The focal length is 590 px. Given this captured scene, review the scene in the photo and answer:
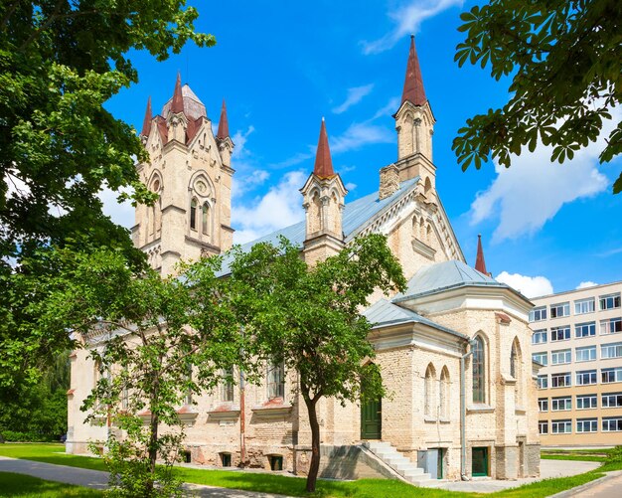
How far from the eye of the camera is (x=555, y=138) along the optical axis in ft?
16.8

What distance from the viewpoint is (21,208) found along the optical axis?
14.0 metres

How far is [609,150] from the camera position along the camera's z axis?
4.94 metres

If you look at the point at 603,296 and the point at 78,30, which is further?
the point at 603,296

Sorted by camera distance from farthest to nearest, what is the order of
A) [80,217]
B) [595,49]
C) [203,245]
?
[203,245]
[80,217]
[595,49]

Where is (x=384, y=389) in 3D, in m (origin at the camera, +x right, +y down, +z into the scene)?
(2.15, 4.13, 17.30)

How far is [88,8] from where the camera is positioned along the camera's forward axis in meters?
13.1

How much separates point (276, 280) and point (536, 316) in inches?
2228

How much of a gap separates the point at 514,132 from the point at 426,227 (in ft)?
76.7

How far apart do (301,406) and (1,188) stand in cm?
1313

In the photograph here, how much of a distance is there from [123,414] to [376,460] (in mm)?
9928

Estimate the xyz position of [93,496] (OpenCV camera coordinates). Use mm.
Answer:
(-5126, 5841, 13859)

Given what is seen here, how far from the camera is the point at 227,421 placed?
2520 cm

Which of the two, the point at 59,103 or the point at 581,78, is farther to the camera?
the point at 59,103

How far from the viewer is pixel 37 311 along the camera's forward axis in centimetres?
1151

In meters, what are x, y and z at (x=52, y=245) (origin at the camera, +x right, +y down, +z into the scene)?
(-5.87, -0.09, 13.32)

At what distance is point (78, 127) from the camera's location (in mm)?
11539

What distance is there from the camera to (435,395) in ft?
69.6

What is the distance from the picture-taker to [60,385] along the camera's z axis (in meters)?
54.6

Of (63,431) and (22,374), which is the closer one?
(22,374)

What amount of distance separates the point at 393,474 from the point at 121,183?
11.9 m

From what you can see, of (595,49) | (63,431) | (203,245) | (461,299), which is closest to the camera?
(595,49)

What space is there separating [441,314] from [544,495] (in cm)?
887
